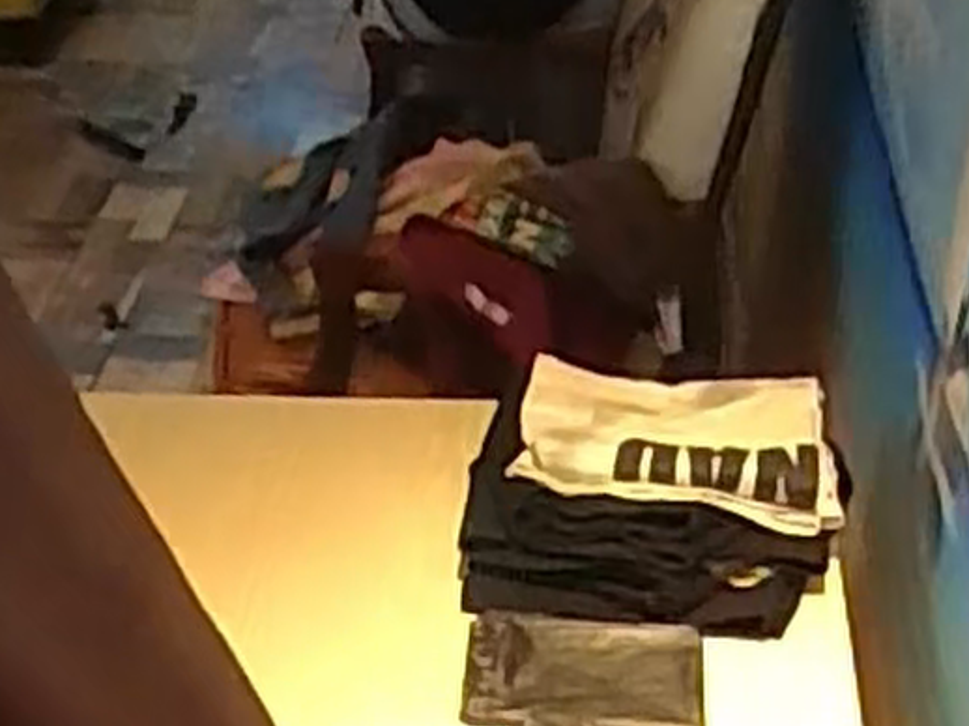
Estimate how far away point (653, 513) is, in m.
0.928
